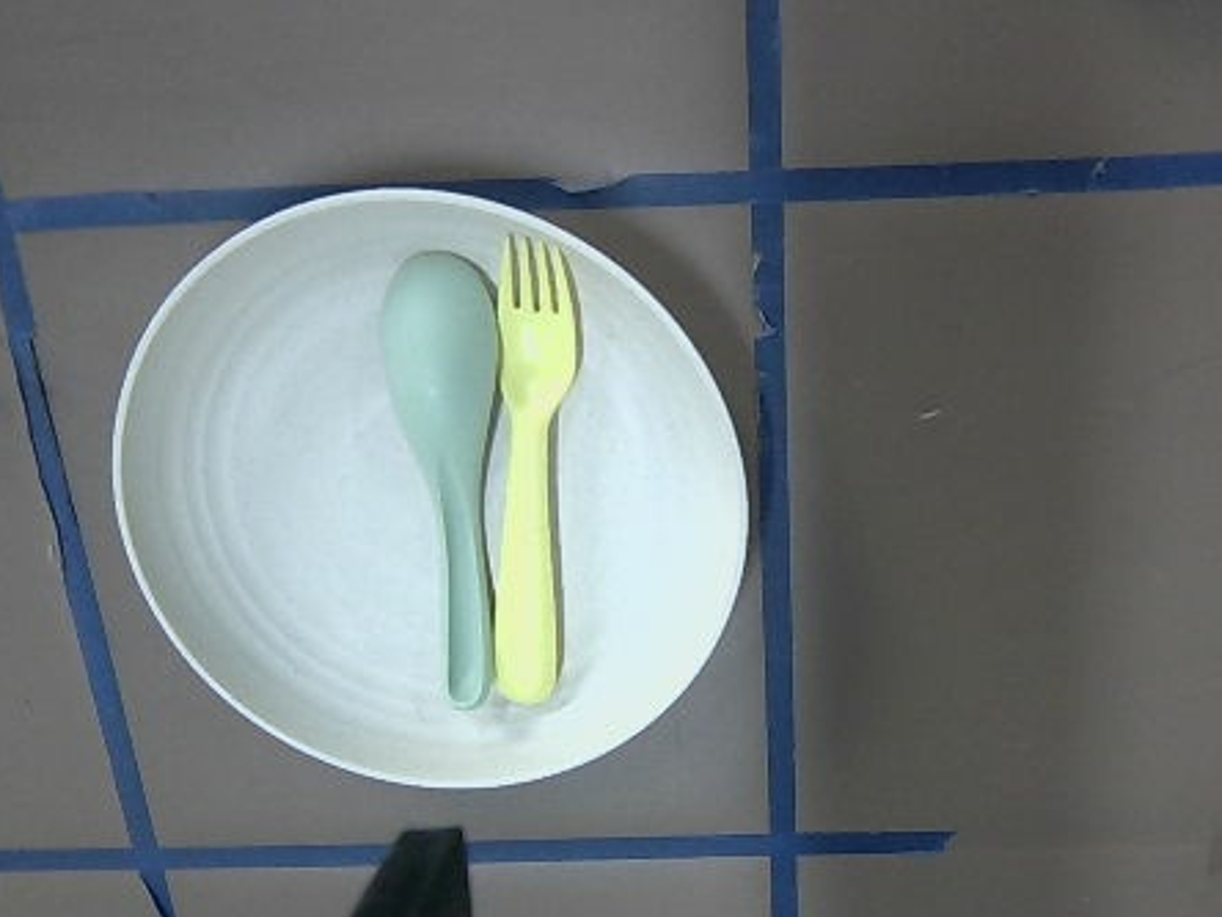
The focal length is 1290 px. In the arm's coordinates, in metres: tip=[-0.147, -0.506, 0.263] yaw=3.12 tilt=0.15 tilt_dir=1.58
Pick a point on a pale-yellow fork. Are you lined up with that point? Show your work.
Pale-yellow fork: at (529, 488)
Where the gripper would land: (809, 367)
Error right in the picture ≈ -0.090 m
Error up in the picture ≈ -0.035 m
Picture right, in the arm's axes = (cos(yaw), sin(yaw)) = (cos(3.12), sin(3.12)) = (-1.000, 0.022)
Picture up, in the arm's axes = (-sin(yaw), cos(yaw)) = (-0.022, -1.000)
Move = error right × picture right + error up × picture up = -0.090 × (-1.000, 0.022) + (-0.035) × (-0.022, -1.000) = (0.091, 0.033) m
Target = tip + move = (-0.147, -0.506) + (0.091, 0.033) = (-0.056, -0.473) m
Length of the move = √(0.091² + 0.033²) = 0.097 m
Lined up (within 0.02 m)? 0.097 ≥ 0.02, so no
